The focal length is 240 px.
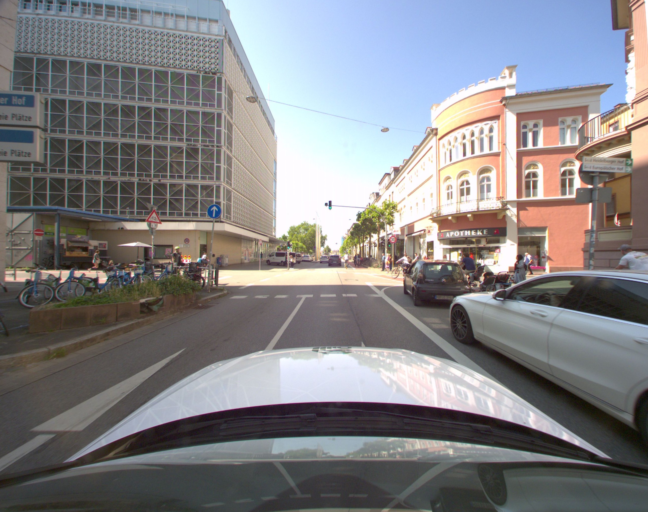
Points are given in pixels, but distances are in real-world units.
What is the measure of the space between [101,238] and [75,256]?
4.22m

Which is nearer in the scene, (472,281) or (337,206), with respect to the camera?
(472,281)

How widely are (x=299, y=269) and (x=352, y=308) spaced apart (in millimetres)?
19761

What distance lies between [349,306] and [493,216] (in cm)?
1834

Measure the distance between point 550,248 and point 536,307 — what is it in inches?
856

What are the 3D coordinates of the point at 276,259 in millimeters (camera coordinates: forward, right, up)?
(33399, -7201, -695)

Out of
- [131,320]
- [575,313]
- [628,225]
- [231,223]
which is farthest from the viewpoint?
[231,223]

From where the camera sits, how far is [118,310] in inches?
211

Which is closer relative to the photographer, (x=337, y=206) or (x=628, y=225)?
(x=628, y=225)

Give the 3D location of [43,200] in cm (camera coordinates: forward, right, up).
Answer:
(2570, -3017, 569)

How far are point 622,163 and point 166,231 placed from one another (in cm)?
2973

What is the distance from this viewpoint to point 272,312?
6.88 metres

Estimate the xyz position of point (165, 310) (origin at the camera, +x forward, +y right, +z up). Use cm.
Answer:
(638, -428, -144)

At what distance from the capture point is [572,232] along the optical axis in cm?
1855

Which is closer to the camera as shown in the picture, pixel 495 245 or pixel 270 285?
pixel 270 285

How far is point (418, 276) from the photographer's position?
24.6 feet

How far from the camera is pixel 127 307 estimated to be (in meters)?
5.45

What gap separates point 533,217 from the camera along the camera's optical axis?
19.0 metres

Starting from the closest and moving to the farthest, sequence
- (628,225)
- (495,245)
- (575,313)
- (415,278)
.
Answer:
(575,313) → (415,278) → (628,225) → (495,245)

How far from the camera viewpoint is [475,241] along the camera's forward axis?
2082 cm

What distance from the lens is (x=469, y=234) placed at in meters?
20.7

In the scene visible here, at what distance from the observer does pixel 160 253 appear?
2478 cm

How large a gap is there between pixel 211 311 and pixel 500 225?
21635 millimetres
